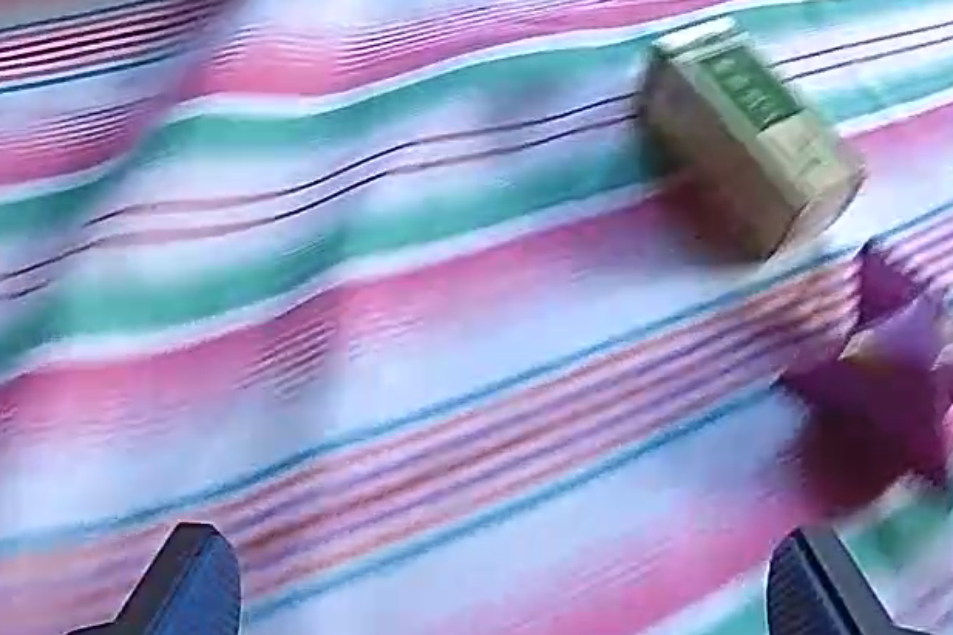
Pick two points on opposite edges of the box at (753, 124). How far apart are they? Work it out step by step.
Actual size ≈ 4.0 cm
Edges: (692, 174), (795, 92)
Size in pixels = √((795 − 692)² + (174 − 92)²) = 132 px
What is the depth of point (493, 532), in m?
0.212
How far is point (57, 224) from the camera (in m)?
0.234
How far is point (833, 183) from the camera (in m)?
0.257
